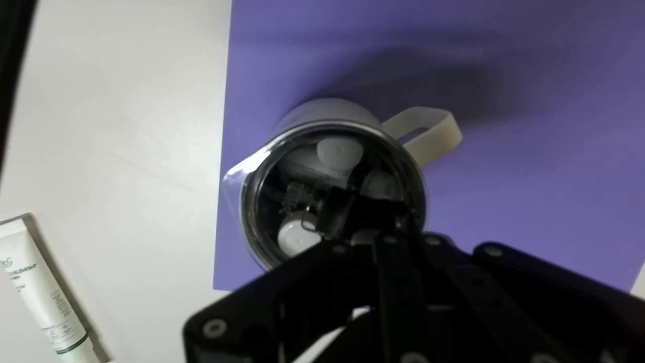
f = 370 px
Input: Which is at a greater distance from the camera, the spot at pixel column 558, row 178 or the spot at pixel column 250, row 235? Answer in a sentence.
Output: Comparing the spot at pixel column 250, row 235 and the spot at pixel column 558, row 178, the more distant object is the spot at pixel column 558, row 178.
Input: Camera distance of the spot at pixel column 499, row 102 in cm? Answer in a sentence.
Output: In camera coordinates, the spot at pixel column 499, row 102 has a depth of 24.9 cm.
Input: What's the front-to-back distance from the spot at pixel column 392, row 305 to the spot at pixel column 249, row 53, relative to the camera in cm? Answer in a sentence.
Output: The distance from the camera to the spot at pixel column 249, row 53 exceeds that to the spot at pixel column 392, row 305 by 15.1 cm.
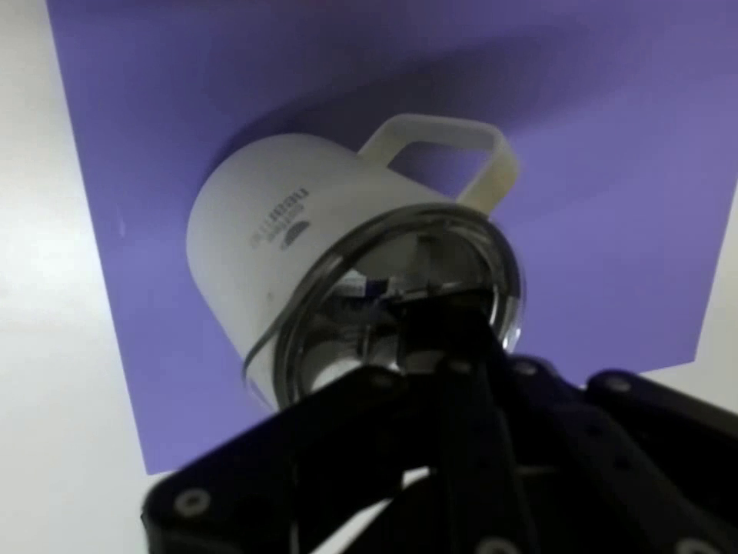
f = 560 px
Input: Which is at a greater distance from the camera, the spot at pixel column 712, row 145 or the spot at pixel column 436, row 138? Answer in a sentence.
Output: Comparing the spot at pixel column 436, row 138 and the spot at pixel column 712, row 145, the more distant object is the spot at pixel column 712, row 145.
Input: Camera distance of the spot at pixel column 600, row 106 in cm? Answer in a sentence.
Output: In camera coordinates, the spot at pixel column 600, row 106 has a depth of 27.4 cm.
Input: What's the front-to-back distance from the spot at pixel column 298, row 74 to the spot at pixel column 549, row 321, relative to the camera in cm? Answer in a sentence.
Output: The distance from the camera to the spot at pixel column 549, row 321 exceeds that to the spot at pixel column 298, row 74 by 8.6 cm.
